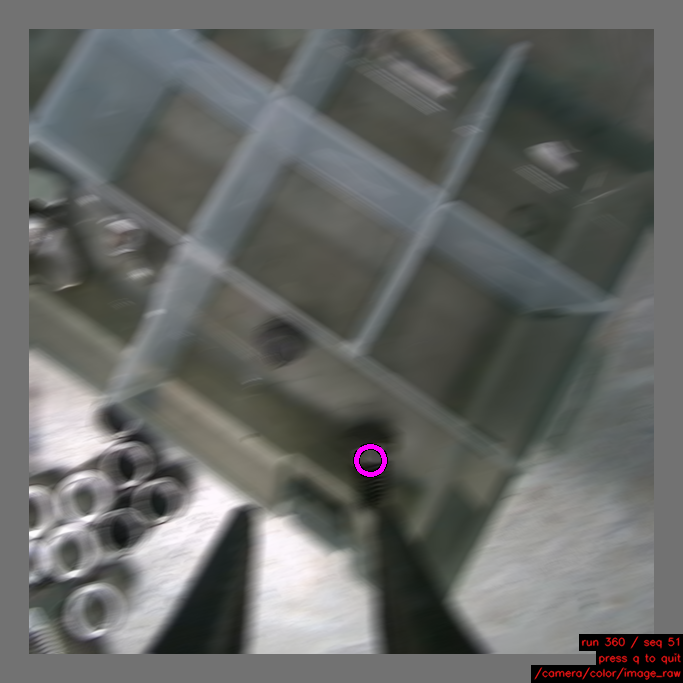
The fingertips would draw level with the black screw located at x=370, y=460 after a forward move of 6.1 cm.
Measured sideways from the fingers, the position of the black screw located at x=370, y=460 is 2.8 cm right.
